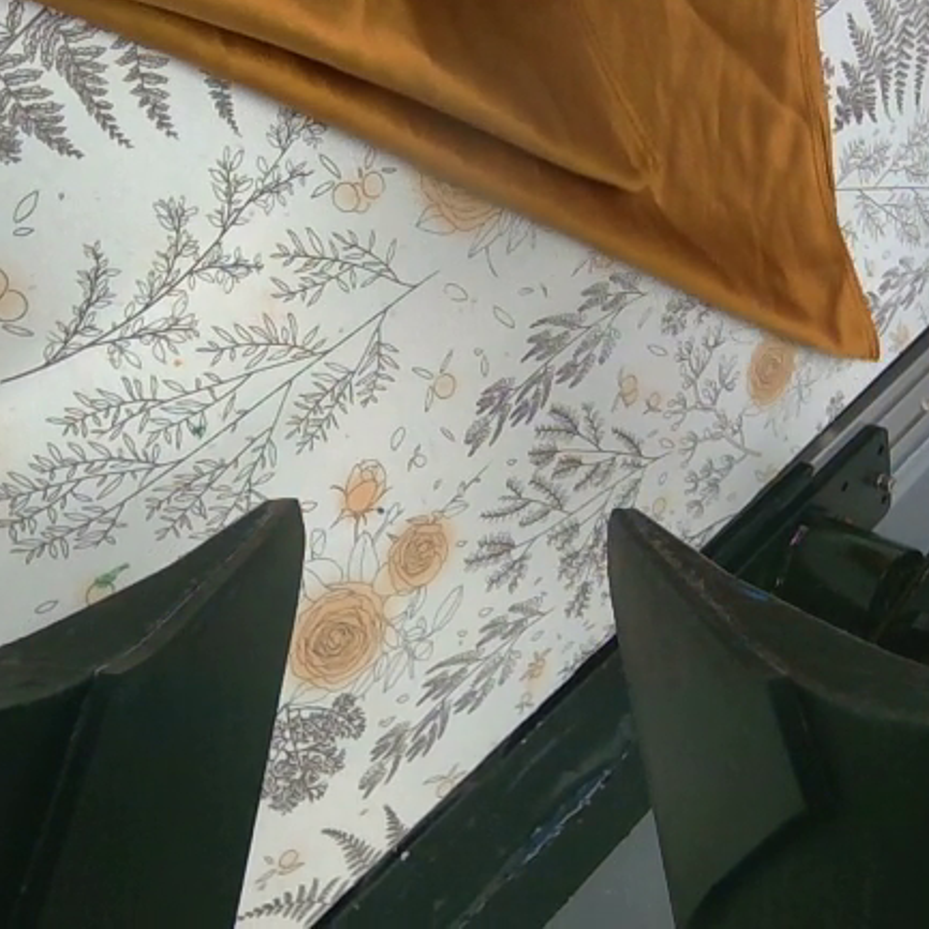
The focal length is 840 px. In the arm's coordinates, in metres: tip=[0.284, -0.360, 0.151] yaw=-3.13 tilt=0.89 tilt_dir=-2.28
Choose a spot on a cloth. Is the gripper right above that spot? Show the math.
Cloth: at (593, 61)
Spot straight below the gripper: (180, 396)
Error right in the picture ≈ 0.139 m
Error up in the picture ≈ 0.102 m
Picture right, in the arm's axes = (cos(yaw), sin(yaw)) = (cos(-3.13), sin(-3.13)) = (-1.000, -0.012)
Picture up, in the arm's axes = (-sin(yaw), cos(yaw)) = (0.012, -1.000)
Move = error right × picture right + error up × picture up = 0.139 × (-1.000, -0.012) + 0.102 × (0.012, -1.000) = (-0.138, -0.104) m
Goal = tip + move = (0.284, -0.360) + (-0.138, -0.104) = (0.146, -0.464) m
Distance to move = √((-0.138)² + (-0.104)²) = 0.173 m
Lined up (within 0.02 m)? 0.173 ≥ 0.02, so no
